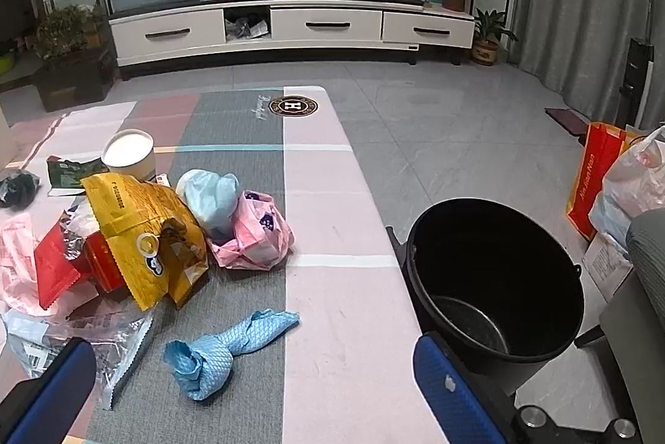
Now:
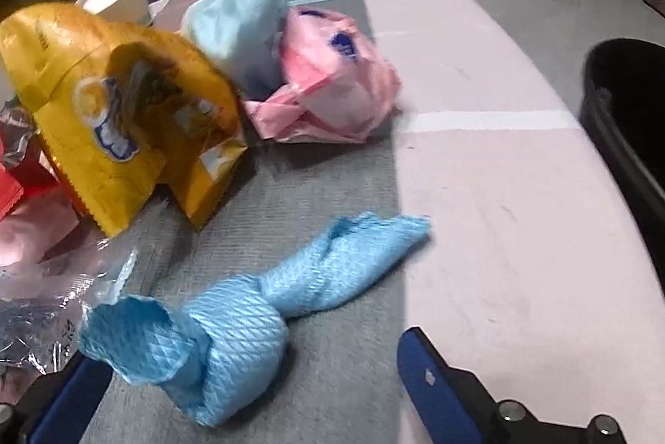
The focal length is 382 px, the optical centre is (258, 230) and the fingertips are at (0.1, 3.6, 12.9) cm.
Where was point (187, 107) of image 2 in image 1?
[180, 243]
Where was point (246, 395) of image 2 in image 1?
[215, 387]
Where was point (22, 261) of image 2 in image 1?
[56, 314]
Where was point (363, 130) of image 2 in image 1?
[270, 264]
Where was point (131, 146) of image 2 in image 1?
[162, 268]
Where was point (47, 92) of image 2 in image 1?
[118, 231]
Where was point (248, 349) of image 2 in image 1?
[219, 365]
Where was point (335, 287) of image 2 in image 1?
[252, 343]
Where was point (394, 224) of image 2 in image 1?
[282, 315]
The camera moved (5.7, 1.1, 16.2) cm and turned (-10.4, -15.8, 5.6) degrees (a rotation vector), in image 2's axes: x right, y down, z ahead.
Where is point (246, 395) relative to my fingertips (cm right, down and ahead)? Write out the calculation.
Same point in image 1: (215, 387)
Lens distortion: small
Without the rotation = (215, 387) rotated by (10.4, 15.8, -5.6) degrees = (332, 310)
Parallax in x = 332 - 246 = 86 px
Pixels from centre = 332 - 258 = 74 px
Depth = (focal length * move right - pixels from centre * move ahead) / parallax = (382 * 5.7 - 74 * 16.2) / 86 = (2177.4 - 1198.8) / 86 = 978.6 / 86 = 11.4 cm
Right of the camera: about -0.4 cm
Down from the camera: about 5.3 cm
From the fingertips = (right, down, depth) - fingertips = (-0.4, 5.3, 11.4) - (0.1, 3.6, 12.9) = (-0.5, 1.7, -1.5) cm
Is that point where the fingertips would close? maybe
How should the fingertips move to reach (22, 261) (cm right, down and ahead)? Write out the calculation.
Same point in image 1: (56, 314)
Lens distortion: noticeable, but triangulation still works here
Without the rotation = (56, 314) rotated by (10.4, 15.8, -5.6) degrees = (184, 251)
Parallax in x = 184 - 22 = 162 px
Pixels from centre = 184 - 258 = -74 px
Depth = (focal length * move right - pixels from centre * move ahead) / parallax = (382 * 5.7 - (-74) * 16.2) / 162 = (2177.4 - (-1198.8)) / 162 = 3376.2 / 162 = 20.8 cm
Right of the camera: about -14.9 cm
Down from the camera: about 2.0 cm
From the fingertips = (right, down, depth) - fingertips = (-14.9, 2.0, 20.8) - (0.1, 3.6, 12.9) = (-15.0, -1.6, 7.9) cm
Is that point where the fingertips would close? no
